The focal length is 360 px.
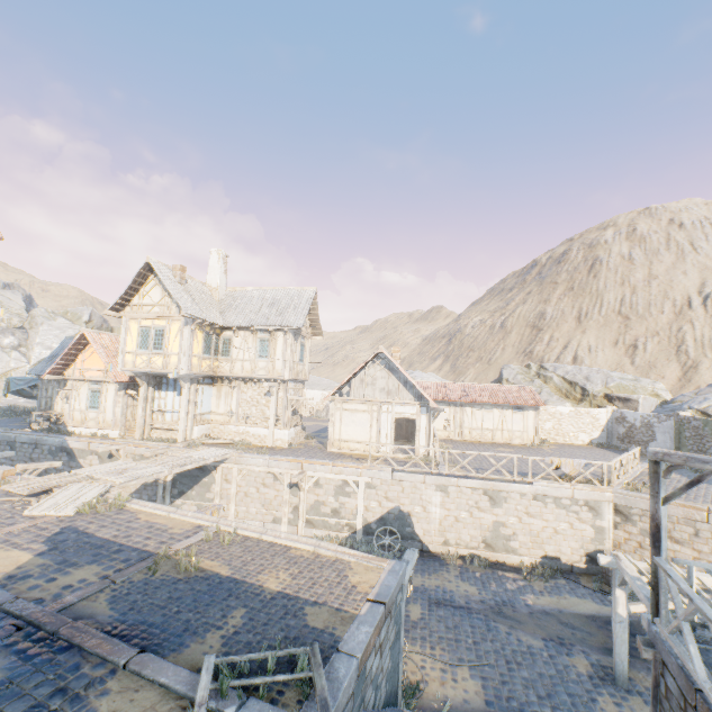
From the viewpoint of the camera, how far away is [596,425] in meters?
29.4

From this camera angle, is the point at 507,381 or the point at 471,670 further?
the point at 507,381

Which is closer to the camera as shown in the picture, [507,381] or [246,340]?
[246,340]

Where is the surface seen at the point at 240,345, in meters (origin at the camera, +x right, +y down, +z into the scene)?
(-7.05, -0.60, 21.84)

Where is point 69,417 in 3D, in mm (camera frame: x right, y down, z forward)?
(-17781, 3843, 22220)

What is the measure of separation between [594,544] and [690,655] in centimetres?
1160

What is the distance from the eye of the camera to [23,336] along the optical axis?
43.9m

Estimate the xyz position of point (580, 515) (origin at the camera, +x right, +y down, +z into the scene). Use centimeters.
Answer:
(933, 664, 1502)

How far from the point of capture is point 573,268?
77.7 m

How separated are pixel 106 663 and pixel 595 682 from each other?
11134mm

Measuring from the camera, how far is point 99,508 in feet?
32.4

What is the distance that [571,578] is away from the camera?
1426 cm

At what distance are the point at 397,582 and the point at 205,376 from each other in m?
17.8

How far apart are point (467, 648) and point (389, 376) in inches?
493

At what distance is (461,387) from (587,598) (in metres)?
18.6

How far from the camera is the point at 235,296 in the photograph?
23926 millimetres

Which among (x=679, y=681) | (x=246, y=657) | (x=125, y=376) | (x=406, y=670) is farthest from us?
(x=125, y=376)

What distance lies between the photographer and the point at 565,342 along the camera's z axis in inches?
2326

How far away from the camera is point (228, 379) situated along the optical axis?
73.7 feet

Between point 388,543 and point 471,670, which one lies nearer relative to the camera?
point 471,670

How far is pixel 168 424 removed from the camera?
20.8 m

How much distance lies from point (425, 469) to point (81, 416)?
2089 cm

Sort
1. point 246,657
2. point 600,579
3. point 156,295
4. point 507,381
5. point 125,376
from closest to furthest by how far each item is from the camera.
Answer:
point 246,657 < point 600,579 < point 156,295 < point 125,376 < point 507,381
